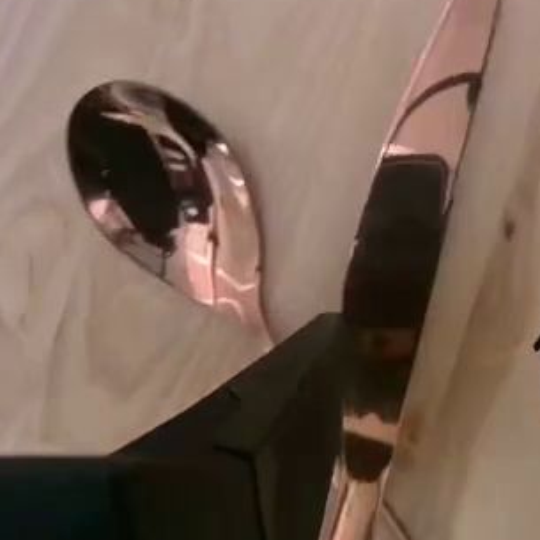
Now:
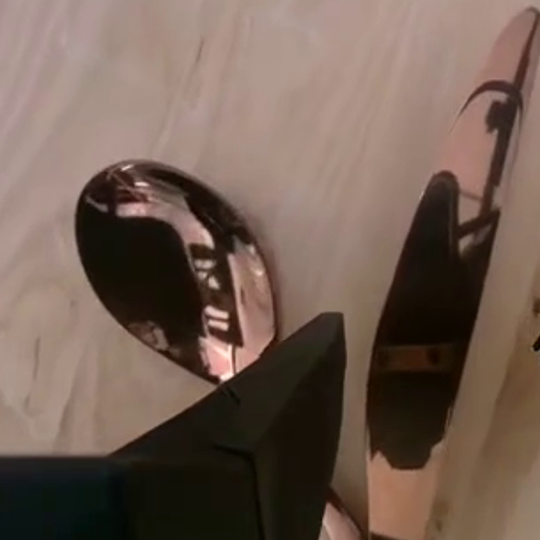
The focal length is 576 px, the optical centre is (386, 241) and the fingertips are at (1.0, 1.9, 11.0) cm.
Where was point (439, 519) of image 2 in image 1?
[412, 432]
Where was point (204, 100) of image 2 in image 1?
[191, 31]
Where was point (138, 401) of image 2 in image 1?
[128, 316]
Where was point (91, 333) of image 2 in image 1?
[83, 249]
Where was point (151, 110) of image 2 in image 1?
[140, 42]
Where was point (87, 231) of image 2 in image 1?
[78, 147]
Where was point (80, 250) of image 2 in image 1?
[71, 166]
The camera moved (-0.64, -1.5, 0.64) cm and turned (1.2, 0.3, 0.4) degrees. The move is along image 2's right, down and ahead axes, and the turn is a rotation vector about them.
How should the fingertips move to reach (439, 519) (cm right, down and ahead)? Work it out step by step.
In image 1: (412, 432)
Lens distortion: small
Without the rotation = (412, 432) rotated by (-1.2, -0.3, -0.4) degrees = (411, 445)
Shift in y = 445 - 519 = -74 px
Pixels from centre = 445 - 241 = 204 px
Depth = (focal length × move down - pixels from centre × move ahead) / shift = (576 × (-1.5) - 204 × 0.64) / (-74) = (-864 - 130.56) / (-74) = -994.56 / (-74) = 13.4 cm
Right of the camera = (x - centre x) × depth / focal length = (439 - 386) × 13.4 / 576 = 1.2 cm
Down from the camera = (y - centre y) × depth / focal length = (519 - 241) × 13.4 / 576 = 6.5 cm
Offset = (right, down, depth) - fingertips = (1.2, 6.5, 13.4) - (1.0, 1.9, 11.0) = (0.2, 4.6, 2.4) cm
Between the fingers? no
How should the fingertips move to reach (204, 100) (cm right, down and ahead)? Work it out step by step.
In image 1: (191, 31)
Lens distortion: small
Without the rotation = (191, 31) rotated by (-1.2, -0.3, -0.4) degrees = (188, 46)
Shift in y = 46 - 100 = -54 px
Pixels from centre = 46 - 241 = -195 px
Depth = (focal length × move down - pixels from centre × move ahead) / shift = (576 × (-1.5) - (-195) × 0.64) / (-54) = (-864 - (-124.8)) / (-54) = -739.2 / (-54) = 13.7 cm
Right of the camera = (x - centre x) × depth / focal length = (204 - 386) × 13.7 / 576 = -4.3 cm
Down from the camera = (y - centre y) × depth / focal length = (100 - 241) × 13.7 / 576 = -3.4 cm
Offset = (right, down, depth) - fingertips = (-4.3, -3.4, 13.7) - (1.0, 1.9, 11.0) = (-5.3, -5.3, 2.7) cm
Between the fingers? no
